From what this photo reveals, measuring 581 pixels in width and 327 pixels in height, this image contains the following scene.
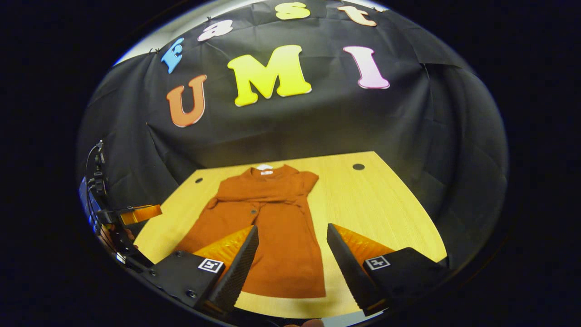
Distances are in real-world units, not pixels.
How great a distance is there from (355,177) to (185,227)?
698 millimetres

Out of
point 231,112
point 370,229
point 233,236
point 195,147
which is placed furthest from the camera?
point 195,147

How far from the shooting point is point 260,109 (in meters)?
0.614

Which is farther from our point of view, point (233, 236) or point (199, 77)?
point (199, 77)

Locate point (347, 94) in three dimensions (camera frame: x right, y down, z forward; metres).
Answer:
(0.260, -0.378, 0.552)

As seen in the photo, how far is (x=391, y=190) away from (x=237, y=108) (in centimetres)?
76.0

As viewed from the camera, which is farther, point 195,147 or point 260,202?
point 195,147

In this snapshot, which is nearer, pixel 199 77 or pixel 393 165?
pixel 199 77

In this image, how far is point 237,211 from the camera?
17.83 inches

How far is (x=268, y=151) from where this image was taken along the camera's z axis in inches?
29.28

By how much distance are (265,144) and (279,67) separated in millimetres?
434

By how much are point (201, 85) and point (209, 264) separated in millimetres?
845

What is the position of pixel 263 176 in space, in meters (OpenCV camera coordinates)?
(-0.121, 0.049, 0.643)

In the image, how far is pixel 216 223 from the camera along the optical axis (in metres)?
0.402

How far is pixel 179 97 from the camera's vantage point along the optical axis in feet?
1.795

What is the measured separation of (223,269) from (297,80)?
700mm

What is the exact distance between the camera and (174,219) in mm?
433

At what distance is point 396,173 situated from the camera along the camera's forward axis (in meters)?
0.755

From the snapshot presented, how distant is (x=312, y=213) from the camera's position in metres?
0.420

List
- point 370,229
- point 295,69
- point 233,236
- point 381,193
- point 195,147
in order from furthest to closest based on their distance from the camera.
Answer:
point 195,147 > point 295,69 > point 381,193 > point 370,229 > point 233,236

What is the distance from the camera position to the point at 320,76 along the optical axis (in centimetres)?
52.1

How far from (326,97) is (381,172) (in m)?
0.438

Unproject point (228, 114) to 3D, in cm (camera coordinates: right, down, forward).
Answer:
(-30.4, -29.6, 62.7)
